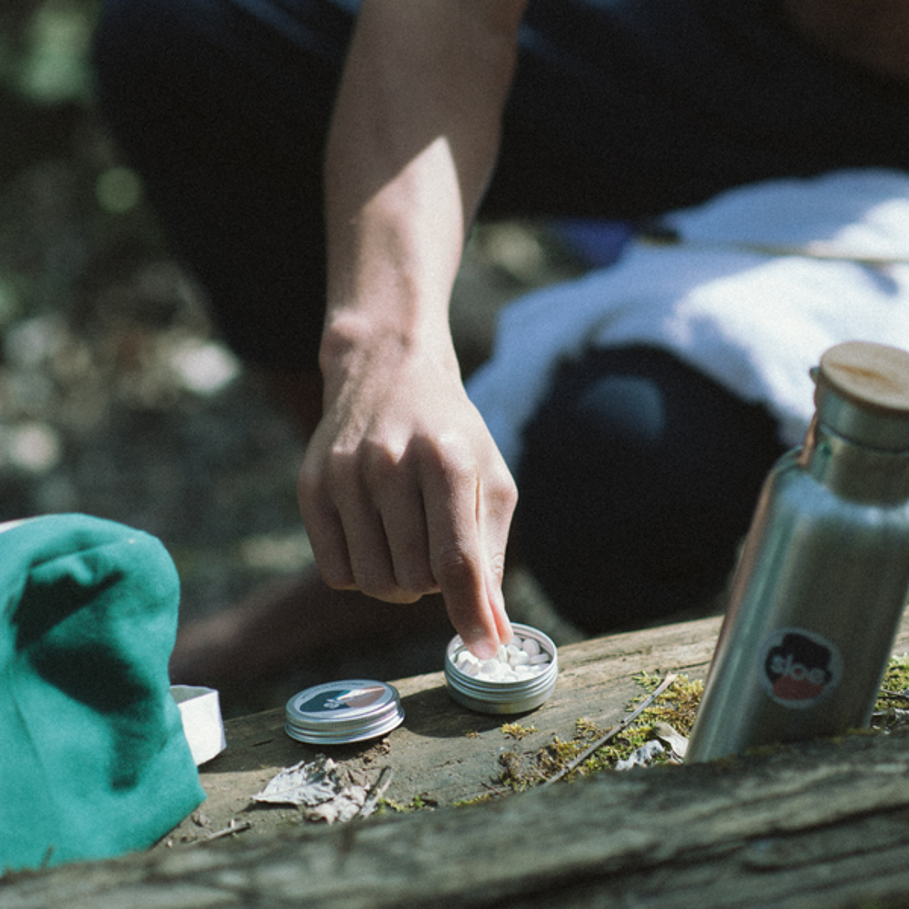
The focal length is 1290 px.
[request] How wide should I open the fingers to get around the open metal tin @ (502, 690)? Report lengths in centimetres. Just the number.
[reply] 5.0
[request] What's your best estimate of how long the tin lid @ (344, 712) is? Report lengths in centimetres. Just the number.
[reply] 5.0
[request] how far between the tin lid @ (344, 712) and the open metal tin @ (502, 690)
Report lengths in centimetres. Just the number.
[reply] 7.0
